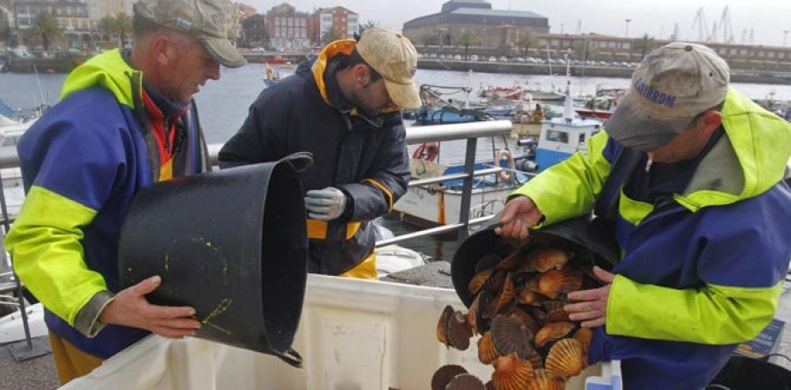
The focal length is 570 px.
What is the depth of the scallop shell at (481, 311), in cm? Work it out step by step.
Endpoints: (490, 294), (474, 331)
Physical size ~ 12.5 cm
Size in pixels = sqrt((490 - 474)**2 + (331 - 294)**2) = 40 px
Depth = focal length * physical size / size in pixels = 570 * 12.5 / 40 = 178.1 cm
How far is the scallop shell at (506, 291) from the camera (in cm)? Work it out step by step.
Endpoints: (512, 277), (498, 312)
Physical size ~ 11.5 cm
Size in pixels = sqrt((512 - 498)**2 + (312 - 277)**2) = 38 px
Depth = focal length * physical size / size in pixels = 570 * 11.5 / 38 = 172.5 cm
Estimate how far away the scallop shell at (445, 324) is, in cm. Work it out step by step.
Endpoints: (448, 304), (443, 344)
Physical size ~ 12.4 cm
Size in pixels = sqrt((448 - 443)**2 + (344 - 304)**2) = 40 px
Depth = focal length * physical size / size in pixels = 570 * 12.4 / 40 = 176.7 cm
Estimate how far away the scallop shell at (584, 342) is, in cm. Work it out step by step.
Endpoints: (588, 328), (582, 352)
Physical size ~ 6.9 cm
Size in pixels = sqrt((588 - 582)**2 + (352 - 328)**2) = 25 px
Depth = focal length * physical size / size in pixels = 570 * 6.9 / 25 = 157.3 cm
